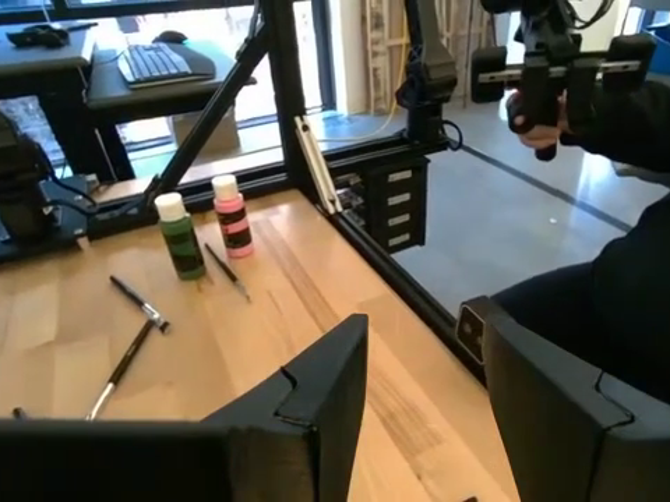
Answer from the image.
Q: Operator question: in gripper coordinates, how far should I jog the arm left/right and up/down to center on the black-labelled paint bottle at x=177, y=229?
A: 9.2 inches to the left; 3.3 inches down
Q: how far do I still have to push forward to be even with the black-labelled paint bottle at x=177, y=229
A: 14.7 inches
